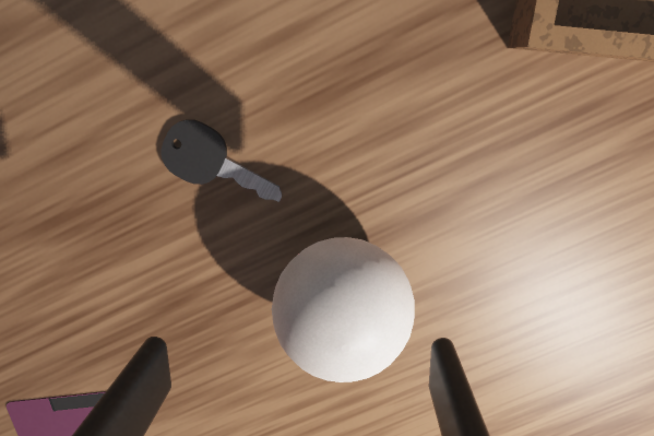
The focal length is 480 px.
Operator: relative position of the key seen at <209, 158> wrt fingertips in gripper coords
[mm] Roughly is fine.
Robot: 42 millimeters left, then 48 millimeters up, then 73 millimeters forward
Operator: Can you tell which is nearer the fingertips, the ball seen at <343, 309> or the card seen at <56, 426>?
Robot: The ball
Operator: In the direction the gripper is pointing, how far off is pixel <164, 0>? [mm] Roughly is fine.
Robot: 74 millimeters
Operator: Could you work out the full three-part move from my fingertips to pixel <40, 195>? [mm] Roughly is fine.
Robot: 114 millimeters left, then 33 millimeters up, then 74 millimeters forward
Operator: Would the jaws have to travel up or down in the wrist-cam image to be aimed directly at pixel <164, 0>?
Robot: Up
